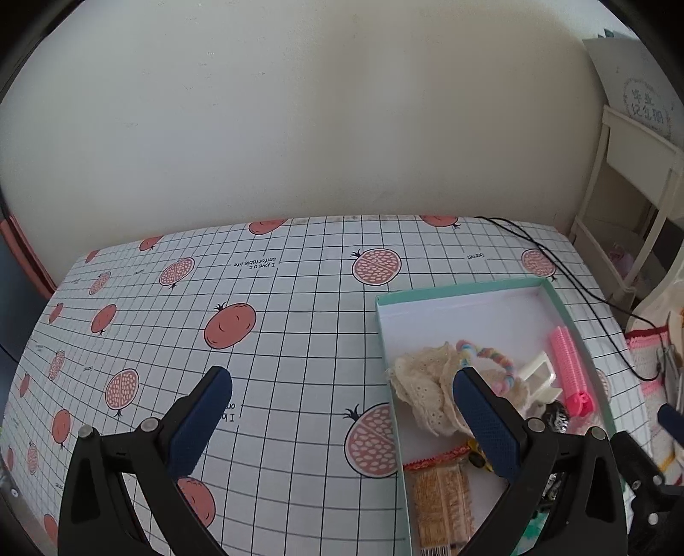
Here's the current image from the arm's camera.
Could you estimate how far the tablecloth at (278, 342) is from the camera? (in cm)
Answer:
I'd say 27.5cm.
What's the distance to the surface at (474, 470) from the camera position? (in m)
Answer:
I'd say 0.163m.
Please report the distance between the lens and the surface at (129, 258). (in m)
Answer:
That's 0.433m.
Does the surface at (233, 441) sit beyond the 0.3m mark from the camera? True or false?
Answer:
False.
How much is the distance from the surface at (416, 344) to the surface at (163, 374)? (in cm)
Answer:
Looks like 29.3cm.
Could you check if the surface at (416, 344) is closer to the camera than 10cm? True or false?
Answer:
False.
